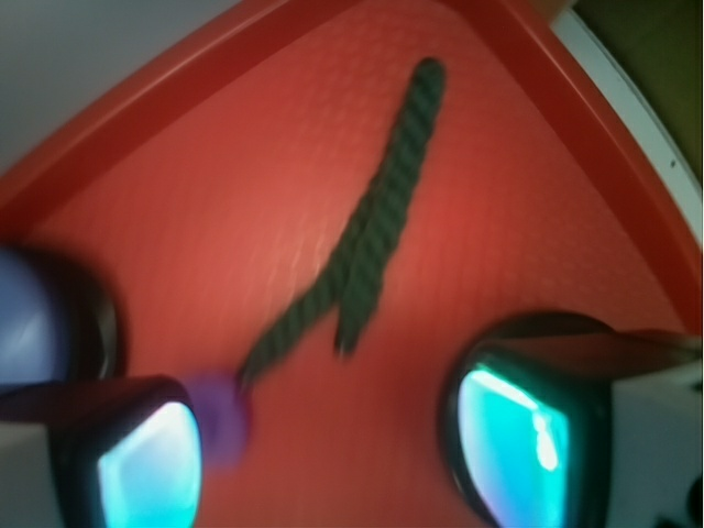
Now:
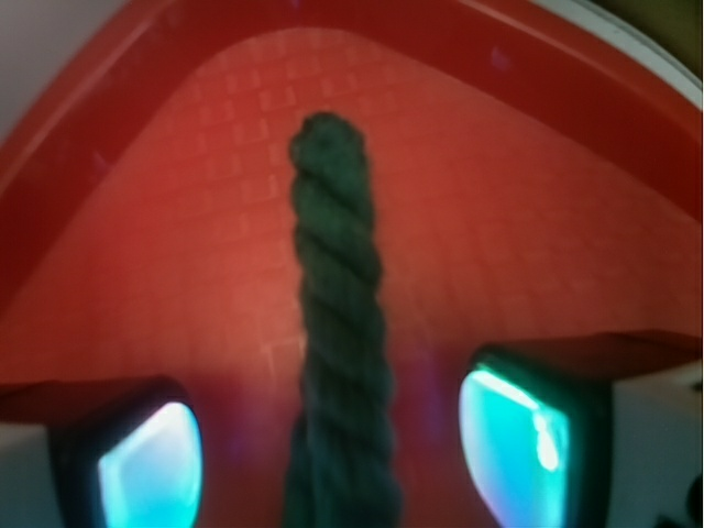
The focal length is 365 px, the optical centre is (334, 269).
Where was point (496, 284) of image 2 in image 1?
[475, 181]
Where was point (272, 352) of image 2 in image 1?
[354, 170]
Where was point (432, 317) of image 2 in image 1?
[438, 184]
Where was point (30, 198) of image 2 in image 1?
[251, 41]
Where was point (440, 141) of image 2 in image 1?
[479, 99]
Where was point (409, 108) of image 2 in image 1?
[470, 74]
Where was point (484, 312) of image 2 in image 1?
[464, 192]
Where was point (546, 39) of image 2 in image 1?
[554, 65]
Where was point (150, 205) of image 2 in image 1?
[312, 72]
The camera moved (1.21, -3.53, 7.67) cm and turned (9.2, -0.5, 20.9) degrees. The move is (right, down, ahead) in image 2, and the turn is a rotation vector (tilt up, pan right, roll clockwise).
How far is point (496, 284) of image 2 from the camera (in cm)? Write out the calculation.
Match in image 1: (475, 181)
Lens distortion: small
Corrected for the turn = (475, 181) rotated by (-9.2, 0.5, -20.9) degrees = (445, 197)
Shift in y = 197 - 284 = -87 px
Pixels from centre = 197 - 269 = -72 px
Depth = (focal length × move down - pixels from centre × move ahead) / shift = (365 × (-3.53) - (-72) × 7.67) / (-87) = (-1288.45 - (-552.24)) / (-87) = -736.21 / (-87) = 8.5 cm
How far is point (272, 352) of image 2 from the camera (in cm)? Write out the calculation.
Match in image 1: (354, 170)
Lens distortion: small
Corrected for the turn = (354, 170) rotated by (-9.2, 0.5, -20.9) degrees = (331, 228)
Shift in y = 228 - 352 = -124 px
Pixels from centre = 228 - 269 = -41 px
Depth = (focal length × move down - pixels from centre × move ahead) / shift = (365 × (-3.53) - (-41) × 7.67) / (-124) = (-1288.45 - (-314.47)) / (-124) = -973.98 / (-124) = 7.9 cm
